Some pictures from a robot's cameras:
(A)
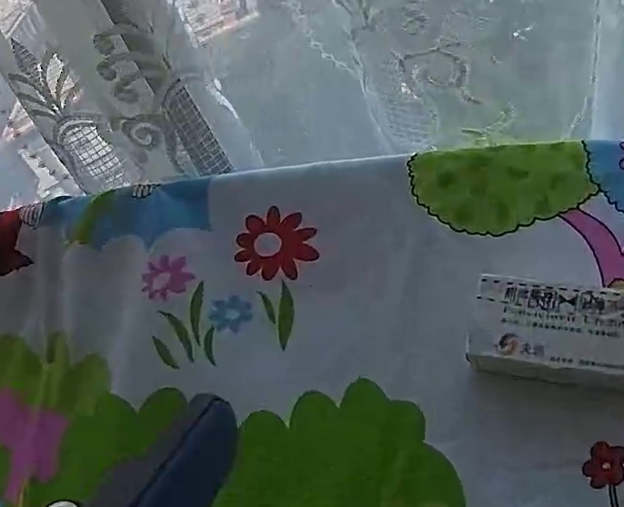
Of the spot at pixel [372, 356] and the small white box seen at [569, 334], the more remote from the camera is the spot at pixel [372, 356].
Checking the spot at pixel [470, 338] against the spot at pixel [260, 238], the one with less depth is the spot at pixel [470, 338].
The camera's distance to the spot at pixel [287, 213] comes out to 27.0 centimeters.
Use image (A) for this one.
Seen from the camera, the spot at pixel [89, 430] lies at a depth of 27.7 centimeters.
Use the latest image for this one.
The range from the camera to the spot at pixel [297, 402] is 23.8 centimeters.
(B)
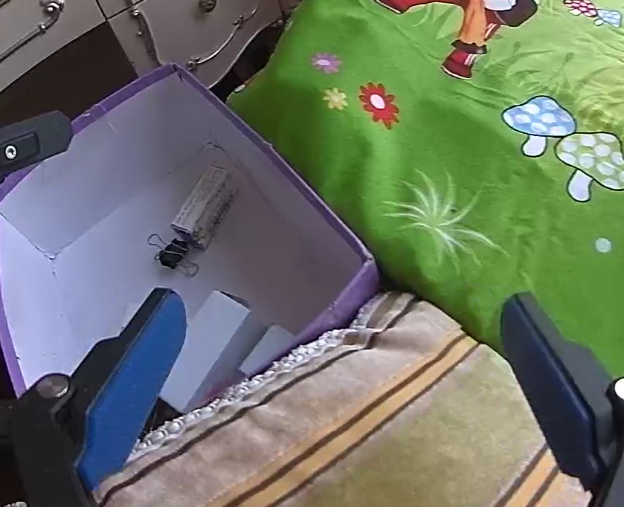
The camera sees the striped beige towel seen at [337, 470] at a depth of 14.7 centimeters.
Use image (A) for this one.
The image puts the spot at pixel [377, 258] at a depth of 24.6 centimeters.
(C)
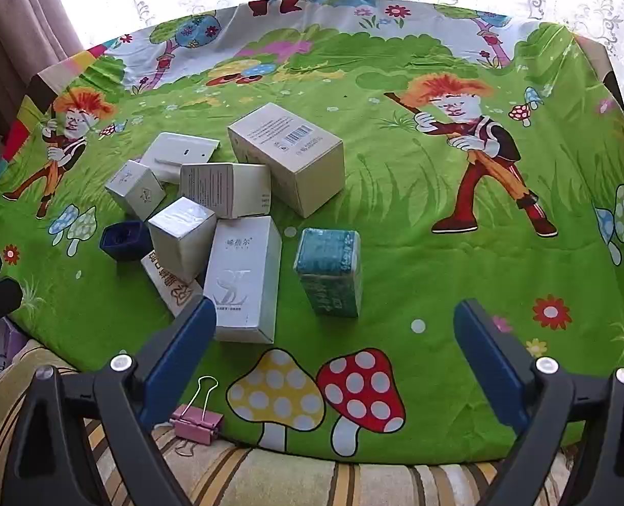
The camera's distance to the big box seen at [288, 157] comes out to 22.0 centimeters.
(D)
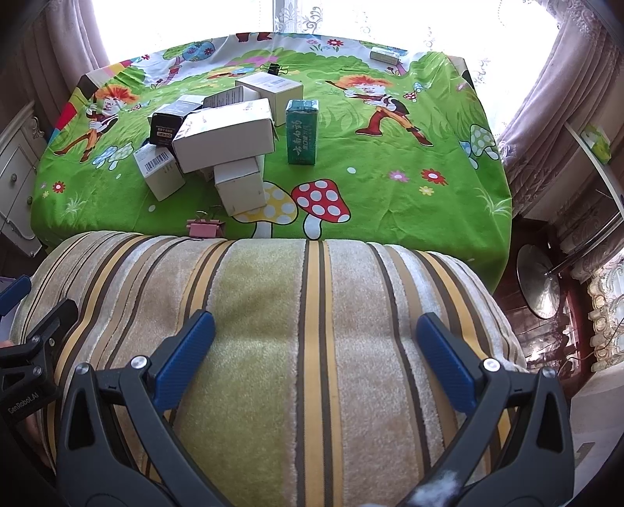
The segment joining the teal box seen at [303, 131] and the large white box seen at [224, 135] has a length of 7.8 centimeters.
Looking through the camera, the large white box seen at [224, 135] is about 17.2 centimeters away.
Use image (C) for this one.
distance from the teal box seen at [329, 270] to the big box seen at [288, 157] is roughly 10.6 centimeters
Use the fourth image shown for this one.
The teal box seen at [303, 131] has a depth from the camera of 21.6 centimeters.
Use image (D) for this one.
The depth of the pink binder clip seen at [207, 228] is 18.9 centimeters.
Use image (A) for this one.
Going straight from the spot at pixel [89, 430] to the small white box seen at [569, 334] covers 24.4 centimeters.
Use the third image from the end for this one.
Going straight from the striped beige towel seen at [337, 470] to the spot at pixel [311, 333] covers 9.7 centimeters.
